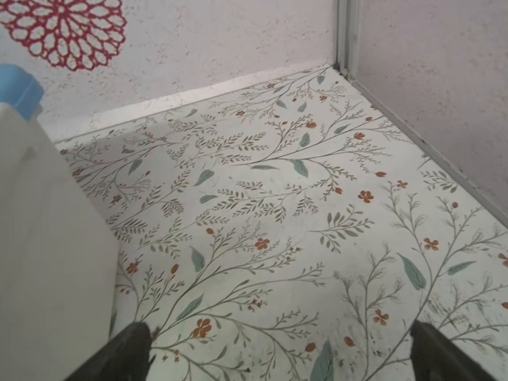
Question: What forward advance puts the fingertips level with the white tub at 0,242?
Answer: 6.2 centimeters.

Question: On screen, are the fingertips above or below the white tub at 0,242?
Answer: Below.

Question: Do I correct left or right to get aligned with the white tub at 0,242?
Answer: Left.

